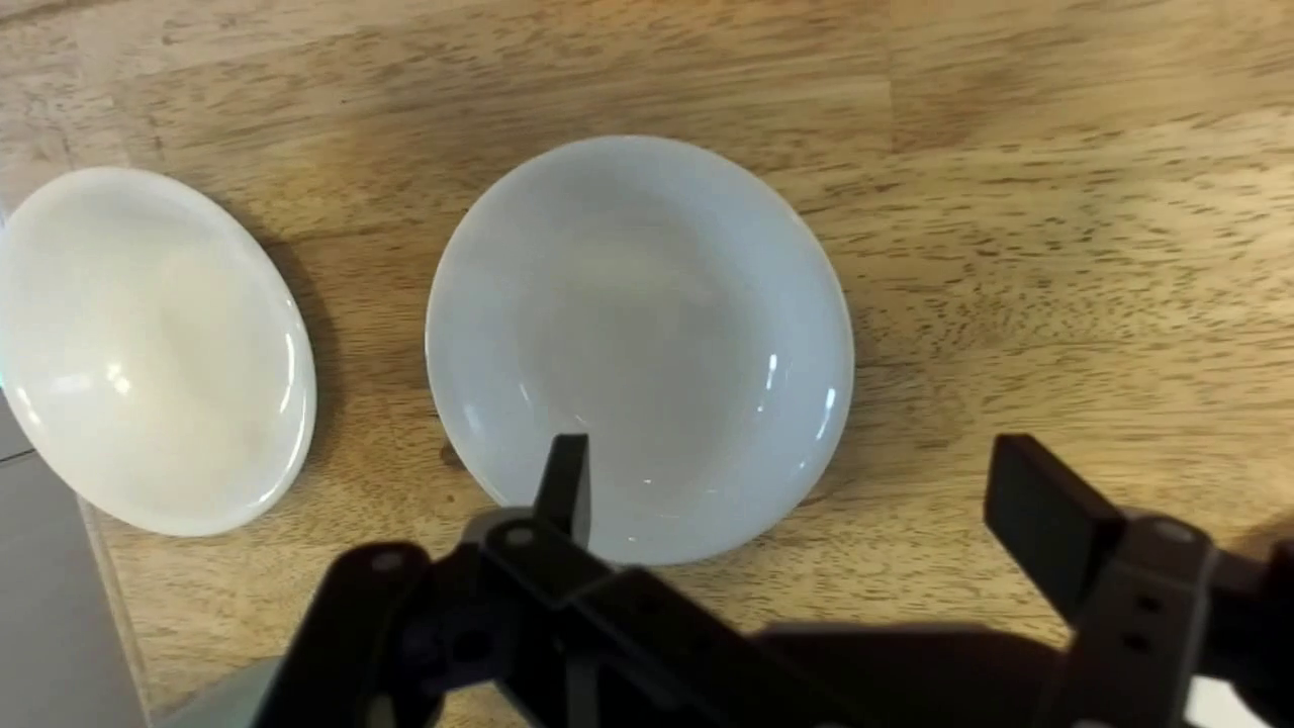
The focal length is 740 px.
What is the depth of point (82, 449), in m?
0.287
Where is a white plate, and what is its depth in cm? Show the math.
Position in the image: (640, 314)
Opposite edges: (449, 244), (834, 448)
Size in the image = sqrt((834 - 449)^2 + (448 - 244)^2) = 436 px
True size ≈ 13.6 cm
Distance = focal length * true size / size in the image = 740 * 13.6 / 436 = 23.1 cm
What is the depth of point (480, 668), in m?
0.116
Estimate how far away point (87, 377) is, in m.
0.285
